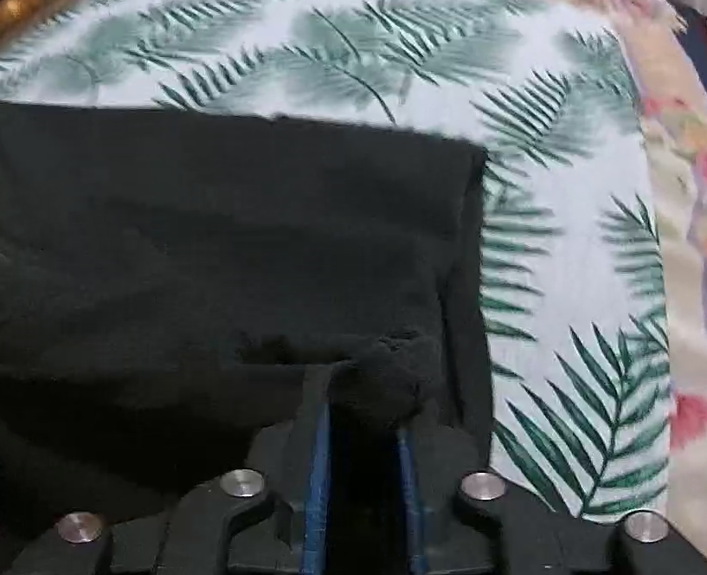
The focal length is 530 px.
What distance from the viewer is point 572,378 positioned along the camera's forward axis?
18.4 centimetres

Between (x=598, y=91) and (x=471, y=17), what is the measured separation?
0.431 ft

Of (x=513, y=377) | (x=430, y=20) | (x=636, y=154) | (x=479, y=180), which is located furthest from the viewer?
(x=430, y=20)

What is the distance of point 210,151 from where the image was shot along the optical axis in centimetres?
24.7

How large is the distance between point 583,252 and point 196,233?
0.167 m

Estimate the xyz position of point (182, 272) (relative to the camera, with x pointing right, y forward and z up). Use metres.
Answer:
(-0.064, 0.194, 0.005)

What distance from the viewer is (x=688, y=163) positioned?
685mm

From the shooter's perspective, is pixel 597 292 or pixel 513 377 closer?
pixel 513 377

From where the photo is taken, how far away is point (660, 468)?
15.9 cm

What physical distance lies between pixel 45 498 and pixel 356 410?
0.396ft

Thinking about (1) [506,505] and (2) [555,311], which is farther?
(2) [555,311]

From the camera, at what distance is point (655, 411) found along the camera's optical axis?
0.172 meters

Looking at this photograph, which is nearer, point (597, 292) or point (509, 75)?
point (597, 292)

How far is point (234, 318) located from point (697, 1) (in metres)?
2.320

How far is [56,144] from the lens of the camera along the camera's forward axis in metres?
0.271

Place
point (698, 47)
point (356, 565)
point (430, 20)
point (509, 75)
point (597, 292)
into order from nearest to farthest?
point (356, 565) → point (597, 292) → point (509, 75) → point (430, 20) → point (698, 47)

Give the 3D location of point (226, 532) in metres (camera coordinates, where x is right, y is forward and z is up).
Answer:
(-0.018, 0.068, -0.035)

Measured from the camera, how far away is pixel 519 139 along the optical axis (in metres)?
0.276

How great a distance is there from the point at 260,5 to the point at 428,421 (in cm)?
41.9

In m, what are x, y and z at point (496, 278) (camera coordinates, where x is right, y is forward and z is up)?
(0.059, 0.215, 0.003)

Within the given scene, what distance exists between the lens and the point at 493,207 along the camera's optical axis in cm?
24.2

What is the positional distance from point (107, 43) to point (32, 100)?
0.090 meters

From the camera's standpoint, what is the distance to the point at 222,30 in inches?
14.90
